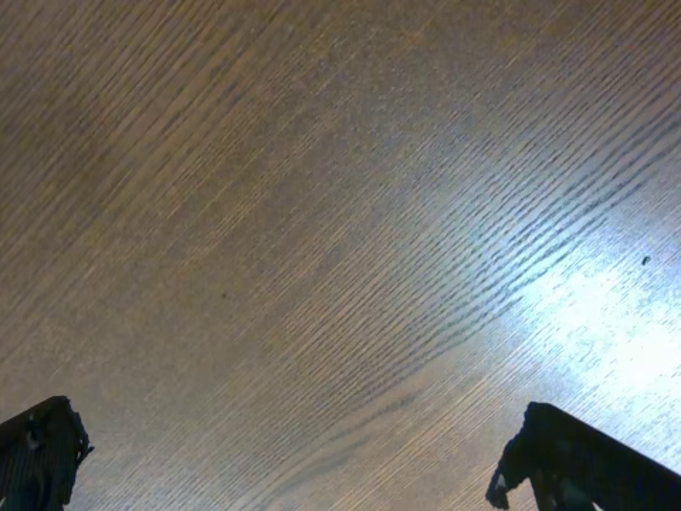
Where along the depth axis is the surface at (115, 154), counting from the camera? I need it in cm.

19.6 cm

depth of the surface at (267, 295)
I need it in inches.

8.8 in

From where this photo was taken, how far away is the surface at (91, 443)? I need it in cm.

23.0 cm

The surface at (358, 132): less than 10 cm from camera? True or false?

False

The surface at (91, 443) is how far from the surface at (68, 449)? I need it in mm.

174 mm

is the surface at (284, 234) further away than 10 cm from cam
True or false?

True

